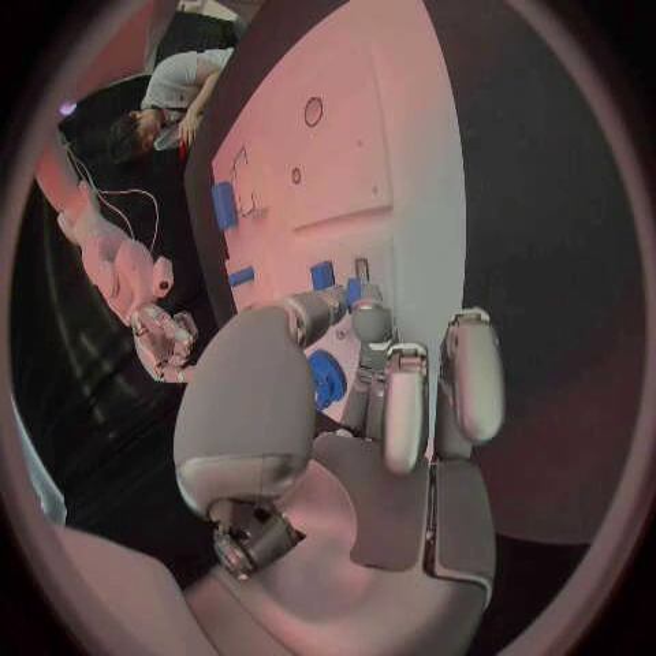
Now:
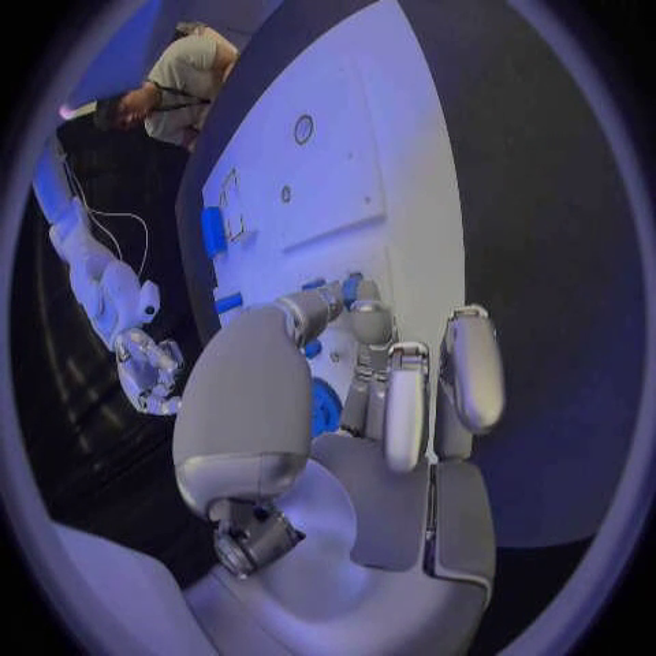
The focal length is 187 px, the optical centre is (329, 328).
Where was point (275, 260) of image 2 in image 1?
[285, 238]
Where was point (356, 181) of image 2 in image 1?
[364, 169]
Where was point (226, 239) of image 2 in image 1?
[237, 214]
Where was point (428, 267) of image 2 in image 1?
[431, 260]
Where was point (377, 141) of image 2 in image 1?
[387, 130]
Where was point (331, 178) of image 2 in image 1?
[340, 164]
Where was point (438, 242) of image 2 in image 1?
[441, 238]
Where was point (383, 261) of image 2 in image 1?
[388, 250]
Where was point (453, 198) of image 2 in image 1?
[459, 196]
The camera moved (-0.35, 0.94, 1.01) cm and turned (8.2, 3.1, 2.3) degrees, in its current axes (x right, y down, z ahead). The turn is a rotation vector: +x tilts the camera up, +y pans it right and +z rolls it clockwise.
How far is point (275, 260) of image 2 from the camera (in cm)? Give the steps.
In image 1: (285, 238)
Lens distortion: too large to triangulate
Depth by eye ≈ 19.0 cm
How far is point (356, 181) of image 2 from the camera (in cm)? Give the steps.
In image 1: (364, 169)
Lens distortion: too large to triangulate
Depth by eye ≈ 11.5 cm
